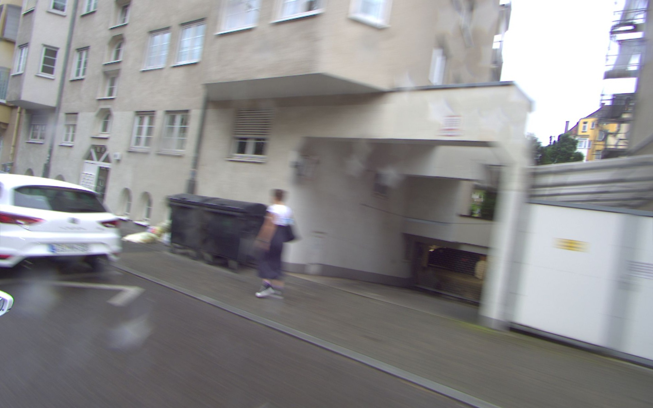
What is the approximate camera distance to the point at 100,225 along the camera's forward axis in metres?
5.35

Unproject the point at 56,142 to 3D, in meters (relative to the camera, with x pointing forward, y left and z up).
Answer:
(14.52, 11.75, 2.95)

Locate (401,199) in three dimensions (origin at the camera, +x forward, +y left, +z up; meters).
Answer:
(14.40, -3.17, 0.59)

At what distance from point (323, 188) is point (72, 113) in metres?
12.0

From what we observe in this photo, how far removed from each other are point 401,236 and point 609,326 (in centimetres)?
1024

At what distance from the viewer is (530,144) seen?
535 centimetres

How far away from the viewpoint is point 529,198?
5963 millimetres

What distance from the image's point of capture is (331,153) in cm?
925

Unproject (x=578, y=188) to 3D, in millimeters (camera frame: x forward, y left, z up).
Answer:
(7957, -5924, 562)

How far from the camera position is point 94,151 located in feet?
42.3

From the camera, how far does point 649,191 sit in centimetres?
746

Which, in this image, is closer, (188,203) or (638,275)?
(638,275)

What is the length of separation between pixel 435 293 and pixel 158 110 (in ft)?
45.5

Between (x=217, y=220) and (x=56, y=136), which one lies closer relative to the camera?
(x=217, y=220)

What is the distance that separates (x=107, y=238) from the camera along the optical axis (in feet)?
17.8

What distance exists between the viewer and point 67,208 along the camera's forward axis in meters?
5.03

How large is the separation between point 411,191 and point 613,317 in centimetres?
1044

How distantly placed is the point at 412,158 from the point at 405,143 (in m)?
3.92

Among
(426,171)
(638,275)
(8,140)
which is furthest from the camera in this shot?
(8,140)

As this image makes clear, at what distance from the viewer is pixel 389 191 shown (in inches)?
517

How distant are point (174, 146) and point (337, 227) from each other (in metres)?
5.52

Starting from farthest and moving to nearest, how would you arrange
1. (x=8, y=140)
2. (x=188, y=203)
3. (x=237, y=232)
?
(x=8, y=140), (x=188, y=203), (x=237, y=232)
